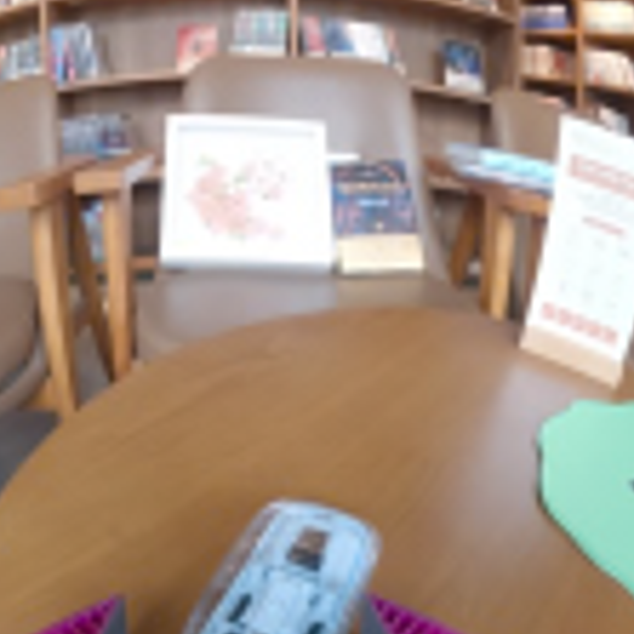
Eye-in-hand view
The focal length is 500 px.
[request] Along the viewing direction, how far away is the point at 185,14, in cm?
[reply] 171.3
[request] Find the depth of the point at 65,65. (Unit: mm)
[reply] 1505
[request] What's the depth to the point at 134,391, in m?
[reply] 0.330
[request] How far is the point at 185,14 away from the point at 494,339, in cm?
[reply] 191.0
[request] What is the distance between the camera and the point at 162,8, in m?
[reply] 1.677
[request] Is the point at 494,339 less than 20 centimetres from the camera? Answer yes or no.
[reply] No.
